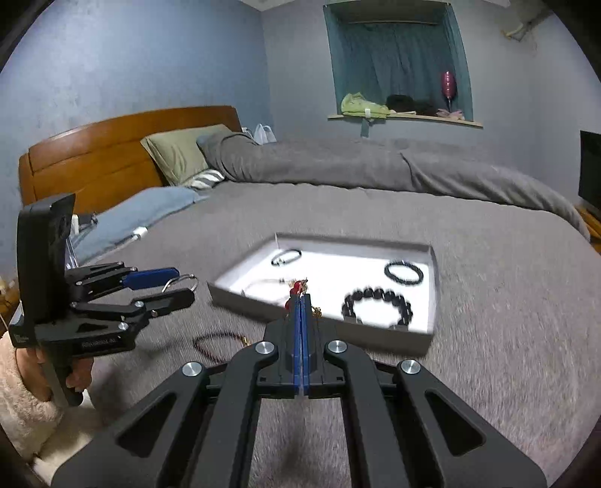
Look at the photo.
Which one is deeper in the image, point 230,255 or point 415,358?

point 230,255

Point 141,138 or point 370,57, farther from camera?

point 370,57

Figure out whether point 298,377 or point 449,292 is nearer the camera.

point 298,377

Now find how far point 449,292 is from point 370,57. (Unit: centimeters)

303.0

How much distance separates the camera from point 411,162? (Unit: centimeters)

71.6

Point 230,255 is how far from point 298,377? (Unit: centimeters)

40.9

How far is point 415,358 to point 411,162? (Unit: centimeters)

72.6

